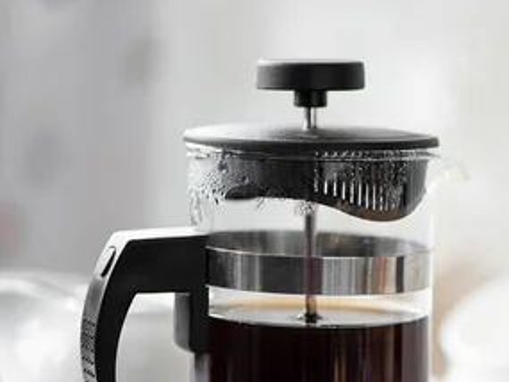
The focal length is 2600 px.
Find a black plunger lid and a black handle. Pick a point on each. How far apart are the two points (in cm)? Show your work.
Black plunger lid: pixel (308, 99), depth: about 84.2 cm
Black handle: pixel (115, 304), depth: about 83.9 cm
Difference in the image plane: about 9.1 cm
Depth difference = 84.2 - 83.9 = 0.3 cm
Distance = sqrt(difference in the image plane^2 + depth difference^2) = sqrt(9.1^2 + 0.3^2) = 9.1 cm
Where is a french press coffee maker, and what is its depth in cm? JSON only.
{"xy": [292, 361], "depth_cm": 83.9}
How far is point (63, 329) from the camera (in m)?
0.977
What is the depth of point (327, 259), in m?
0.842
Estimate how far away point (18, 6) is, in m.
1.286
